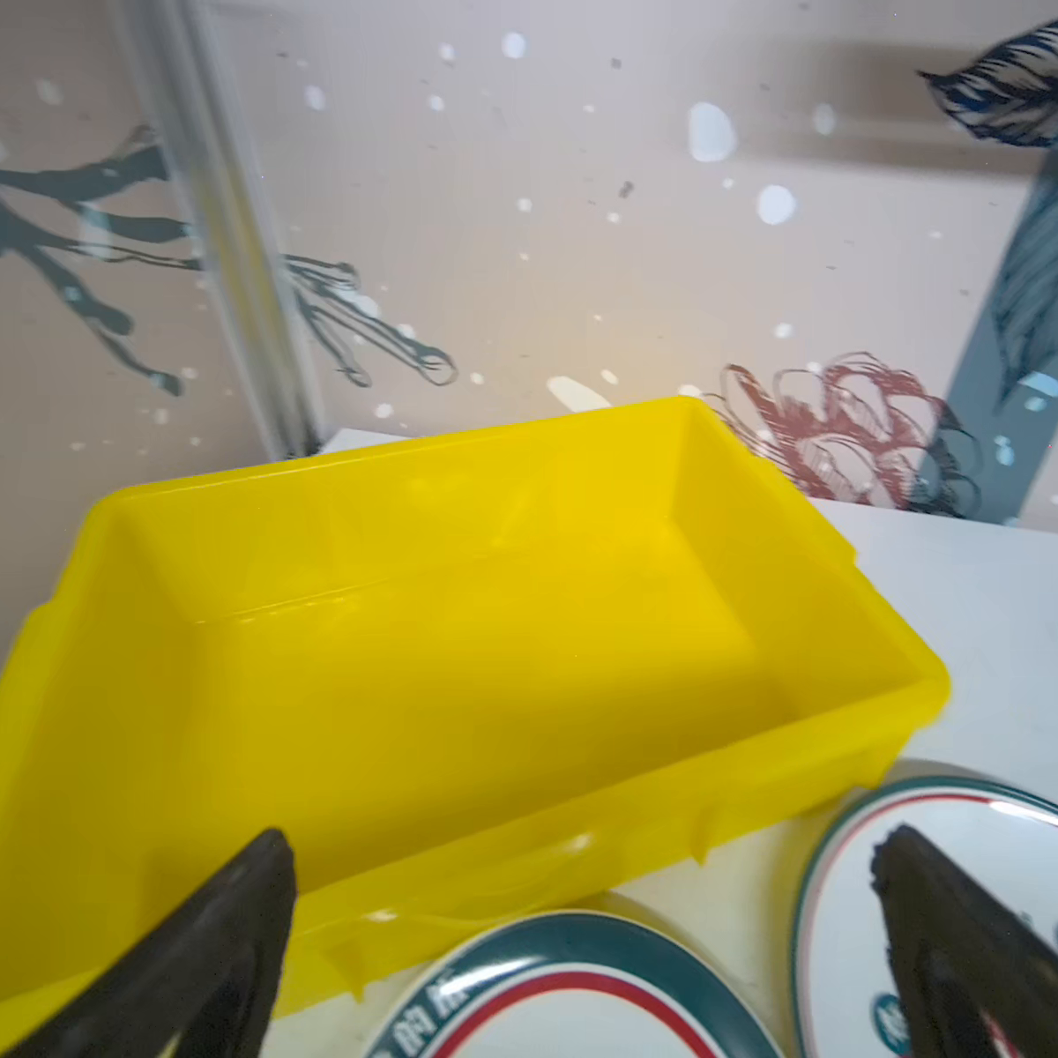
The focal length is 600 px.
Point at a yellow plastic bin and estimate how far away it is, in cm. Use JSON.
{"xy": [525, 655], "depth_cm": 35.7}
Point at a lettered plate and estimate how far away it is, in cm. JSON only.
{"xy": [571, 982], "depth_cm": 24.1}
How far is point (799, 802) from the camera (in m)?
0.284
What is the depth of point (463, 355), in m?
0.506
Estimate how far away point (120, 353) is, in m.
0.402
